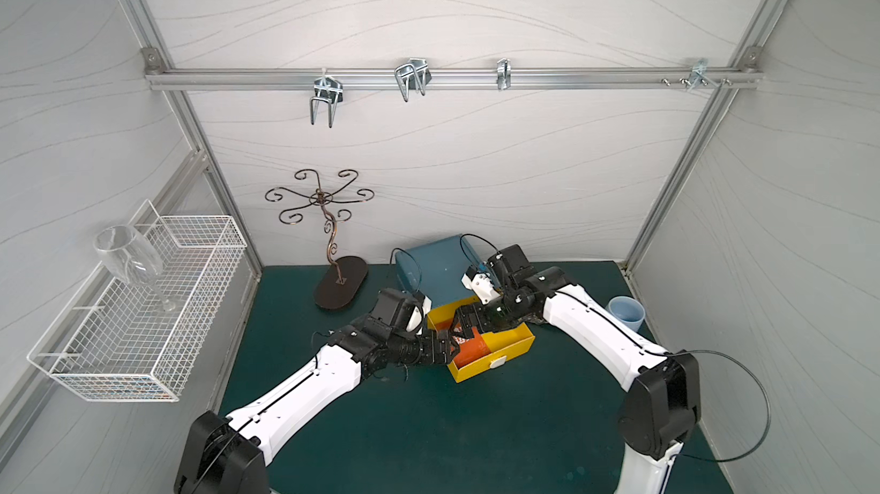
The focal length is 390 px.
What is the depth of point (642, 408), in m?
0.493
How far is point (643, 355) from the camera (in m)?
0.518
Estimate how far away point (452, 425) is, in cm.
91.5
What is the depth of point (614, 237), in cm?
118.6
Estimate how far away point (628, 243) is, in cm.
122.1
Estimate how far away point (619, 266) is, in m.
1.257
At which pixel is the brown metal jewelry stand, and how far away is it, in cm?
(343, 277), 117.0 cm
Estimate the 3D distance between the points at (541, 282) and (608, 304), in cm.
50.3
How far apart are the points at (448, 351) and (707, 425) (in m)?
0.723
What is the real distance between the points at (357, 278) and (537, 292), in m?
0.680
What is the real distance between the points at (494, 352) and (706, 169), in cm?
70.3
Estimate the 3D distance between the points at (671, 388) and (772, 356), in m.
0.404
